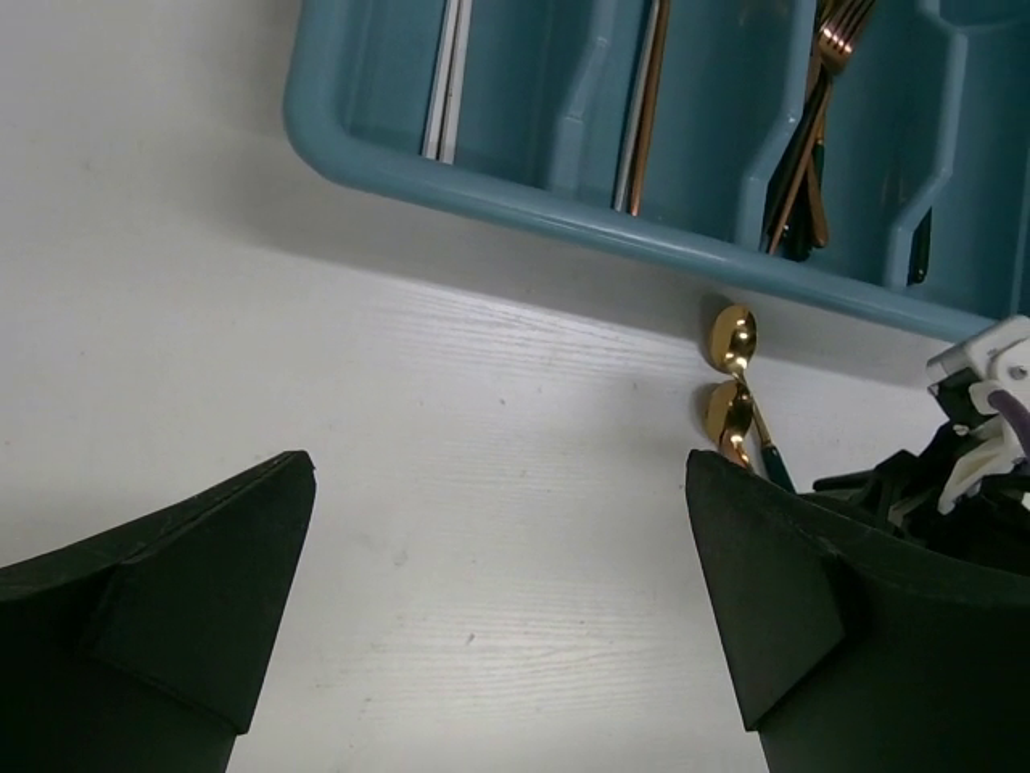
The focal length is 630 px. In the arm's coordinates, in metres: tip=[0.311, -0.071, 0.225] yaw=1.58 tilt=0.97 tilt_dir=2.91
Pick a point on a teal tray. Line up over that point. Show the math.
Teal tray: at (927, 121)
Going straight down, the gripper lands at: (384, 441)
Offset right in the picture ≈ 0.329 m
Offset up in the picture ≈ 0.197 m
Picture right, in the arm's axes = (cos(yaw), sin(yaw)) = (cos(1.58), sin(1.58)) = (-0.009, 1.000)
Picture up, in the arm's axes = (-sin(yaw), cos(yaw)) = (-1.000, -0.009)
Move = offset right × picture right + offset up × picture up = 0.329 × (-0.009, 1.000) + 0.197 × (-1.000, -0.009) = (-0.200, 0.327) m
New position = tip + move = (0.311, -0.071) + (-0.200, 0.327) = (0.111, 0.256) m
Length of the move = √((-0.200)² + 0.327²) = 0.383 m
Lined up already (within 0.02 m)? 0.383 ≥ 0.02, so no
